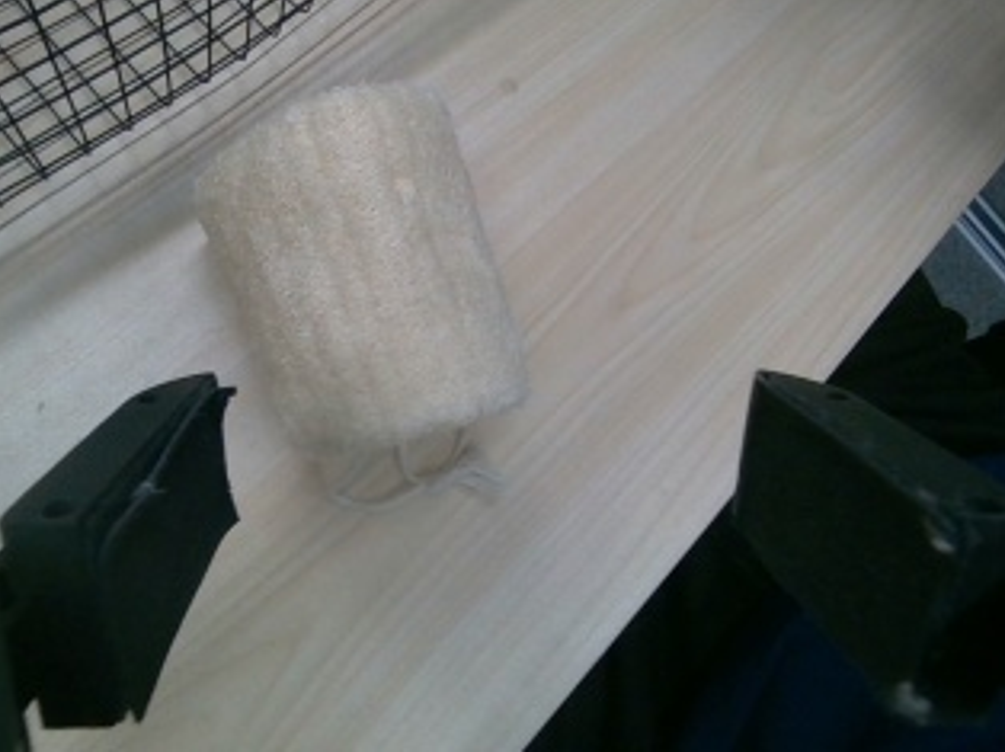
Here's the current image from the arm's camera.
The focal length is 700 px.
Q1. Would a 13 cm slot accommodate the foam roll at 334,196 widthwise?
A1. yes

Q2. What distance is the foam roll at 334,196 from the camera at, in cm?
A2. Looks like 14.5 cm.

